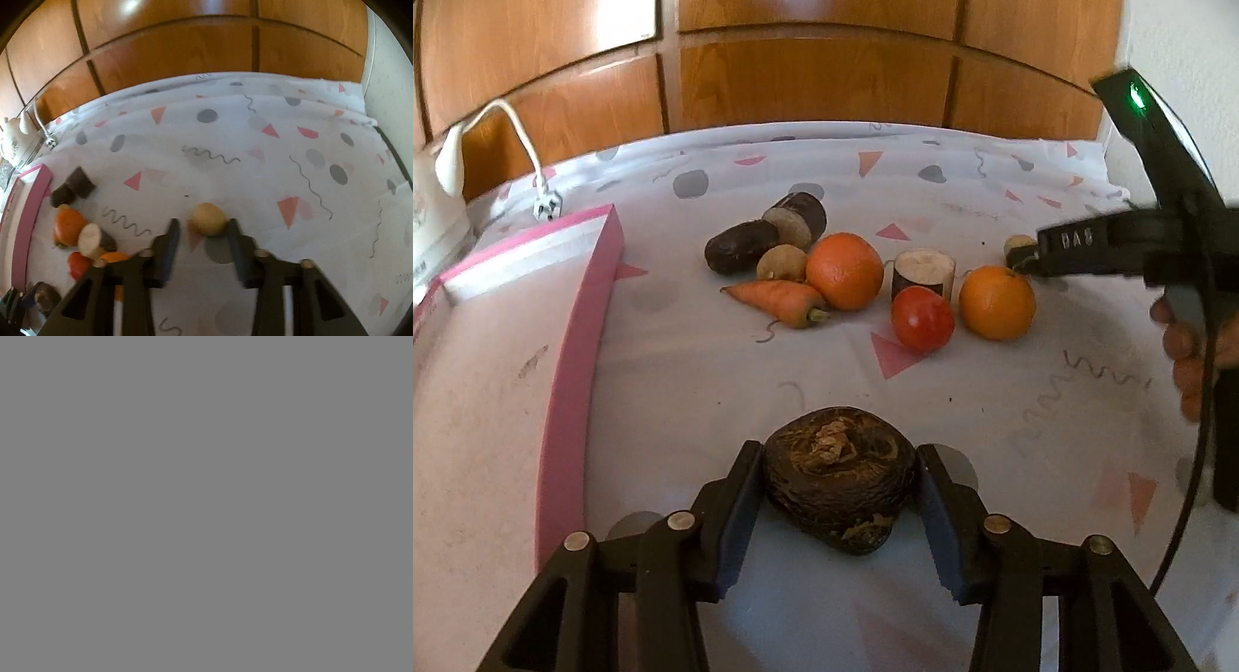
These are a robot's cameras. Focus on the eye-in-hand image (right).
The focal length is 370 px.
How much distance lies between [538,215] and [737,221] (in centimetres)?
21.8

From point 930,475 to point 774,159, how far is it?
0.284 meters

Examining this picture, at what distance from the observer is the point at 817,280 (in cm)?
16.9

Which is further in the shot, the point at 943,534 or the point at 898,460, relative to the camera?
the point at 898,460

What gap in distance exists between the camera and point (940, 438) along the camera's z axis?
0.129 meters

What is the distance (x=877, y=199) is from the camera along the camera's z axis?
28.8 centimetres

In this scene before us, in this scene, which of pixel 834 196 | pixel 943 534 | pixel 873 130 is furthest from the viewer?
pixel 873 130

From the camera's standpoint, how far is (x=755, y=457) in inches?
4.01

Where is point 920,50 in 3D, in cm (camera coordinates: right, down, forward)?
(12.1, -38.5, 36.9)

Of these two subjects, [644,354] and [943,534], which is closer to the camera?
[943,534]

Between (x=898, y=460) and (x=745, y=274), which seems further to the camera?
(x=745, y=274)

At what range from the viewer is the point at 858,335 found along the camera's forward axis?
0.554 feet

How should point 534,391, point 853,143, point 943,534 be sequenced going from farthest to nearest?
point 853,143 > point 534,391 > point 943,534

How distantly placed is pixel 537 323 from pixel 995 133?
620 millimetres

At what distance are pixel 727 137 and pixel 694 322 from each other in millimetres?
316

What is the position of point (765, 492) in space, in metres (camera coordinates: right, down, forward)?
(-0.019, 0.049, 0.107)

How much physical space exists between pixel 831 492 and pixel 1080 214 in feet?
1.405

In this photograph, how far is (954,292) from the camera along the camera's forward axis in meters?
0.201

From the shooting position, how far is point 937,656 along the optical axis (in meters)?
0.071

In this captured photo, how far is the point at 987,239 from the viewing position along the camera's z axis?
0.255 metres

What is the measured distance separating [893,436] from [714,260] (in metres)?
0.140

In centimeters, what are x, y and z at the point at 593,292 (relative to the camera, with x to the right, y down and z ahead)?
(-11.3, -2.3, 15.1)

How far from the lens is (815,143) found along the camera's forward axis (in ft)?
1.231
